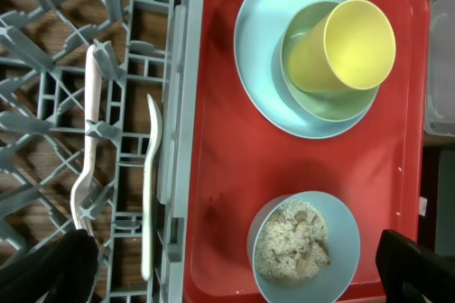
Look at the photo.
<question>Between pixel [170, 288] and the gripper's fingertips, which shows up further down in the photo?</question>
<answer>Pixel [170, 288]</answer>
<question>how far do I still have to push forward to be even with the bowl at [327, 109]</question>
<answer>219 millimetres</answer>
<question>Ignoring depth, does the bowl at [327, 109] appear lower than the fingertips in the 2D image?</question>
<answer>No</answer>
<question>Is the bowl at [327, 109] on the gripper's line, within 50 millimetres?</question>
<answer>No</answer>
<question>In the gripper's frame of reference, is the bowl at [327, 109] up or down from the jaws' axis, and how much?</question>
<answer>Down 32 millimetres</answer>
